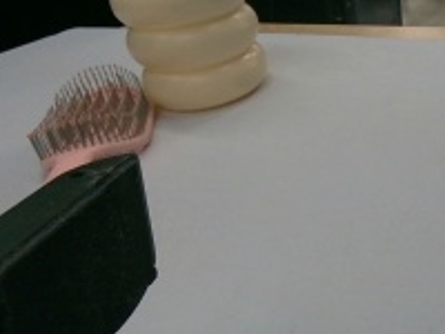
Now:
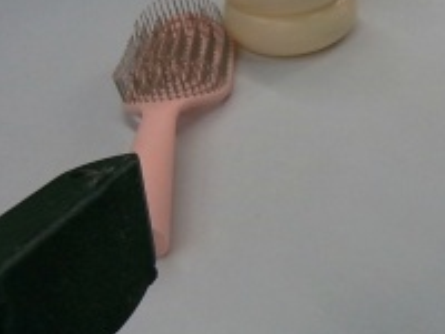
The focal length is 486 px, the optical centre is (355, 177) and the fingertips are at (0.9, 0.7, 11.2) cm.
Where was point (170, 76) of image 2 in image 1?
[87, 131]
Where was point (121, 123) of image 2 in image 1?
[37, 179]
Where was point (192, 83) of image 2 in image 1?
[109, 133]
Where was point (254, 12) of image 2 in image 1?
[168, 71]
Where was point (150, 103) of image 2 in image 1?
[66, 153]
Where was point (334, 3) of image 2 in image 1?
[243, 56]
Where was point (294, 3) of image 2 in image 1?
[204, 57]
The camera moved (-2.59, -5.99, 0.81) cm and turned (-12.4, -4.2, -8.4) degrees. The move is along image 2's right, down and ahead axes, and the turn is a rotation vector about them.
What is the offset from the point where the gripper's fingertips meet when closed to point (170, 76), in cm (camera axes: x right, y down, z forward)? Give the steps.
In image 1: (87, 131)
Lens distortion: small
Corrected for the turn = (87, 131) rotated by (12.4, 4.2, 8.4) degrees = (136, -13)
Disparity in y = -13 - 76 = -89 px
Pixels from centre = -13 - 177 = -190 px
Depth = (focal length * move down - pixels from centre * move ahead) / disparity = (486 * (-5.99) - (-190) * 0.81) / (-89) = (-2911.14 - (-153.9)) / (-89) = -2757.24 / (-89) = 31.0 cm
Right of the camera = (x - centre x) * depth / focal length = (170 - 355) * 31.0 / 486 = -11.8 cm
Down from the camera = (y - centre y) * depth / focal length = (76 - 177) * 31.0 / 486 = -6.4 cm
Offset = (right, down, depth) - fingertips = (-11.8, -6.4, 31.0) - (0.9, 0.7, 11.2) = (-12.7, -7.1, 19.8) cm
If I closed now, would that point be between the fingertips? no
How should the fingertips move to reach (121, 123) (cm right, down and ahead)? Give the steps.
In image 1: (37, 179)
Lens distortion: small
Corrected for the turn = (37, 179) rotated by (12.4, 4.2, 8.4) degrees = (87, 31)
Disparity in y = 31 - 123 = -92 px
Pixels from centre = 31 - 177 = -146 px
Depth = (focal length * move down - pixels from centre * move ahead) / disparity = (486 * (-5.99) - (-146) * 0.81) / (-92) = (-2911.14 - (-118.26)) / (-92) = -2792.88 / (-92) = 30.4 cm
Right of the camera = (x - centre x) * depth / focal length = (121 - 355) * 30.4 / 486 = -14.6 cm
Down from the camera = (y - centre y) * depth / focal length = (123 - 177) * 30.4 / 486 = -3.4 cm
Offset = (right, down, depth) - fingertips = (-14.6, -3.4, 30.4) - (0.9, 0.7, 11.2) = (-15.5, -4.1, 19.2) cm
If I closed now, would that point be between the fingertips? no
